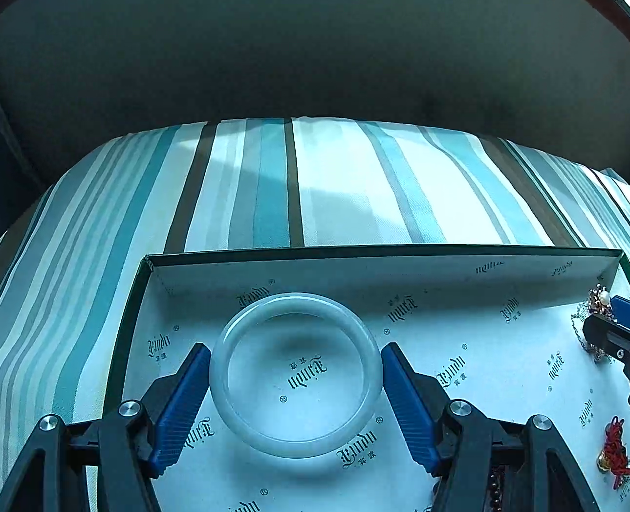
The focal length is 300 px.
**Question:** Which is more close to camera, the cloth @ <248, 187> or the spot at pixel <134, 319>? Reply in plain English.
**Answer:** It's the spot at pixel <134, 319>.

**Question:** Given the shallow box @ <395, 270> and the dark wall @ <297, 45>, return the one closer to the camera. Reply in plain English.
**Answer:** The shallow box, by the look of it.

**Question:** Which is at a greater distance from the camera, the spot at pixel <66, 412> or the spot at pixel <122, 205>? Reply in plain English.
**Answer:** The spot at pixel <122, 205> is the farther one.

**Question:** Estimate the distance from the camera to the spot at pixel <121, 189>. A rough figure will do. Reply in plain English.
**Answer:** Depth: 0.24 meters.

**Question:** Along the viewing direction, how far away is the spot at pixel <73, 145>? A rough figure will do. Reply in plain English.
**Answer:** Looks like 0.48 meters.

**Question:** Range to the spot at pixel <273, 169>? A rough figure will do. Reply in plain English.
**Answer:** Around 0.25 meters.

**Question:** is the spot at pixel <265, 459> closer than 0.05 meters to the camera
Answer yes or no.
**Answer:** no

**Question:** I want to know how far the cloth @ <248, 187> is from the dark wall @ <297, 45>. A rough figure will do. Reply in plain English.
**Answer:** Just about 0.36 meters.

